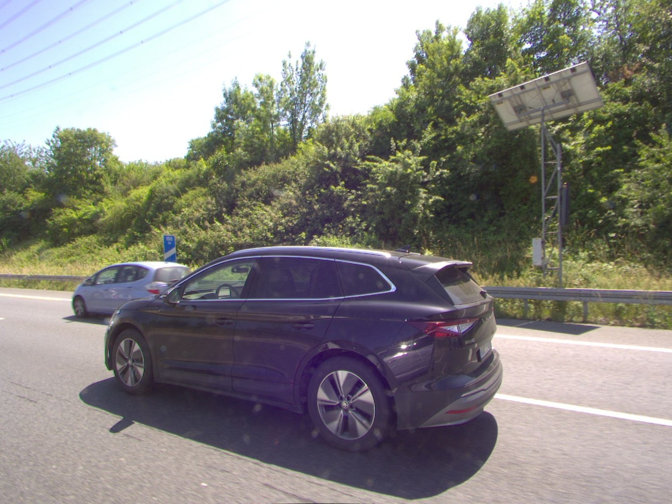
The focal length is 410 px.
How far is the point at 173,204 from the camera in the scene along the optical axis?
89.0ft

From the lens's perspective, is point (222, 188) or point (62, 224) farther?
point (62, 224)

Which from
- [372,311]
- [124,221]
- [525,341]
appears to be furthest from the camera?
[124,221]

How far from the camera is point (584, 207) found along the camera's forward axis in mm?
15417

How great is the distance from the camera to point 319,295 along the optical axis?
3.57m

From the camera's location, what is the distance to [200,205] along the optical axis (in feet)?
82.9

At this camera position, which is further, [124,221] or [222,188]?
[124,221]

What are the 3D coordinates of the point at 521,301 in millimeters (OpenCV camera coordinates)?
(5315, 1365, 12086)

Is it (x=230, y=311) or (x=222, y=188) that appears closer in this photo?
(x=230, y=311)

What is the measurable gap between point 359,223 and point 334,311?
48.7 ft

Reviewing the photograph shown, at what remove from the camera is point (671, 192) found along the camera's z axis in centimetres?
1314

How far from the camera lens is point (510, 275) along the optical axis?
14.1 metres

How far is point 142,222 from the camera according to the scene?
2892 centimetres

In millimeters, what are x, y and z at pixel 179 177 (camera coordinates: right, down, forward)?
(-10716, -4886, 27875)

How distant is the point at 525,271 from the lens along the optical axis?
549 inches

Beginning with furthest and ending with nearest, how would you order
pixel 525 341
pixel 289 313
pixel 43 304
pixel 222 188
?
pixel 222 188 → pixel 43 304 → pixel 525 341 → pixel 289 313

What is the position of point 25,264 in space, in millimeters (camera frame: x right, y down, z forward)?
(-21539, 812, 27735)

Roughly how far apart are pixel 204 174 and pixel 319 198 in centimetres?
1132

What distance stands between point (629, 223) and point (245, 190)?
59.9ft

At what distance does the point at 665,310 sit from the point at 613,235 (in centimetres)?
433

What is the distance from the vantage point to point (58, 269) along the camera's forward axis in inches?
925

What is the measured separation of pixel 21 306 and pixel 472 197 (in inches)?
676

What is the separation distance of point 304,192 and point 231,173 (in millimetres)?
9264
